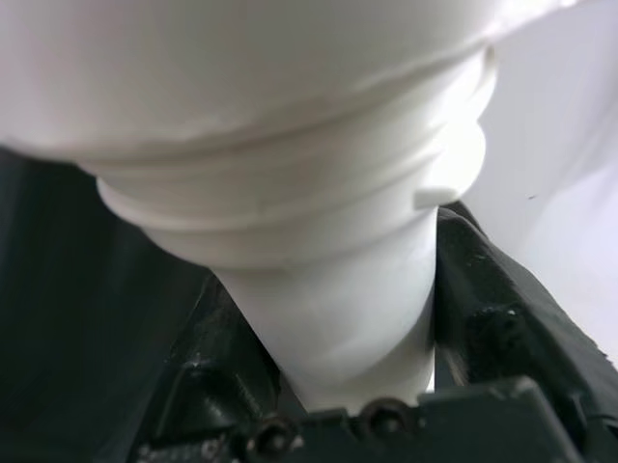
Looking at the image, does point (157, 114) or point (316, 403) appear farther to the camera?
point (316, 403)

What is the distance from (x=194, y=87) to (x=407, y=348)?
5.4 cm

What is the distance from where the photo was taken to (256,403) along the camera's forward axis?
6.3cm

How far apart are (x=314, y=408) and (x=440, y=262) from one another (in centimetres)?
3.9

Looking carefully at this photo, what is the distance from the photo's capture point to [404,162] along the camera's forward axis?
6.2cm

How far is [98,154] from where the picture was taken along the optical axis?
2.21 inches

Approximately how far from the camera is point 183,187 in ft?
0.198

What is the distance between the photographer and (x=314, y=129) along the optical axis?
0.180ft

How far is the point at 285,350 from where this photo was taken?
65 mm

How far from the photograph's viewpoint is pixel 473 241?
6.9 cm

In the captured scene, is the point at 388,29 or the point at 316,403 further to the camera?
the point at 316,403

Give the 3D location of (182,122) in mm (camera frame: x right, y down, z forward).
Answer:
(-18, -15, 53)

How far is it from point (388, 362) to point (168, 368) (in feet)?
0.119

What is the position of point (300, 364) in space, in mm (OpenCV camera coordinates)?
(-2, 22, 67)

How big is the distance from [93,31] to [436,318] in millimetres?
69

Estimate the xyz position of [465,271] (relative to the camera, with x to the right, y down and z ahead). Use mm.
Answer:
(25, 6, 64)

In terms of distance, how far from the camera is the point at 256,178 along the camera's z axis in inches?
2.33

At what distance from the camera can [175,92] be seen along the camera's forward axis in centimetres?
5.2

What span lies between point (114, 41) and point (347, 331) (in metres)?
0.051
